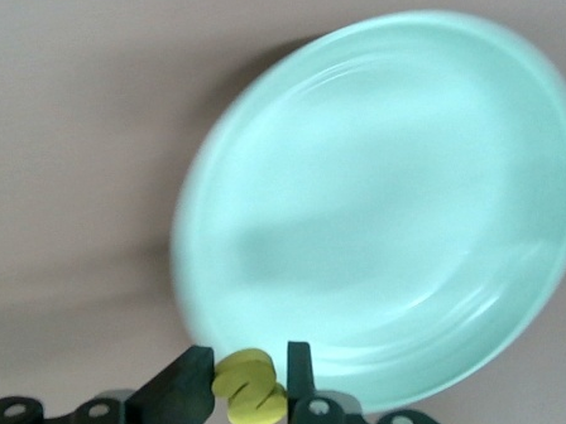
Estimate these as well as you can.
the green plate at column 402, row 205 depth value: 25cm.
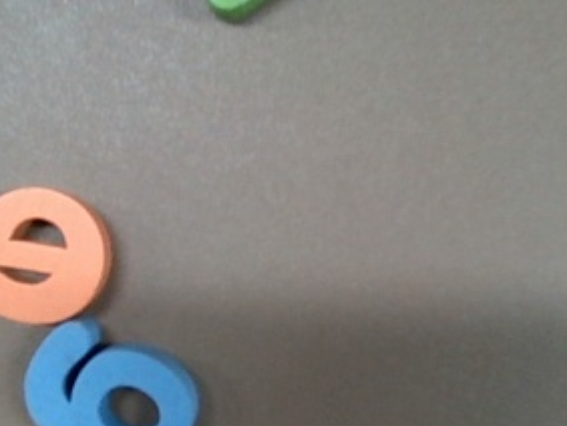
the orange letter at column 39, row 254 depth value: 14cm.
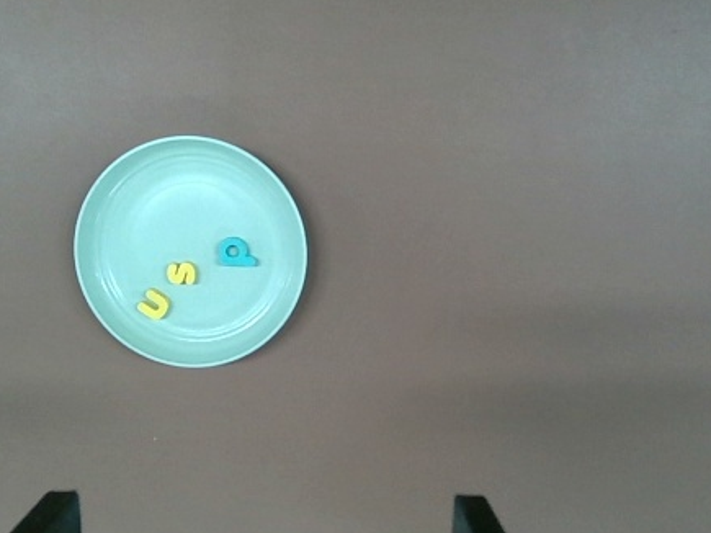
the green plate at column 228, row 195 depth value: 54cm.
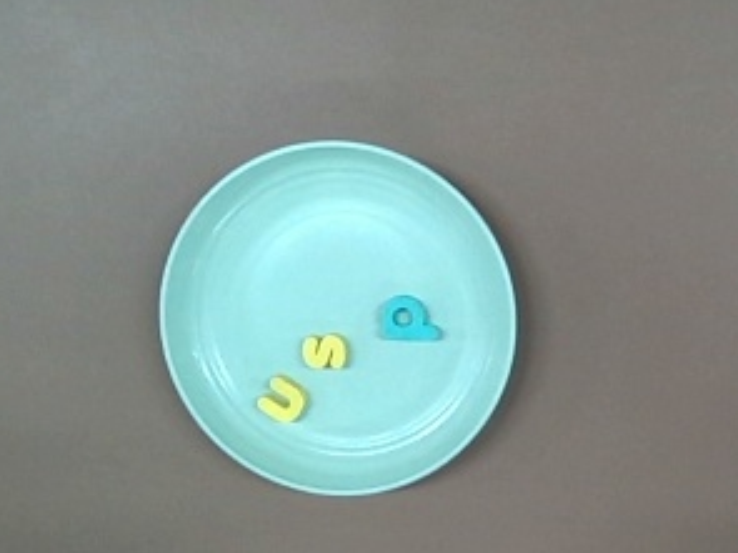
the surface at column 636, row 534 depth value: 56cm.
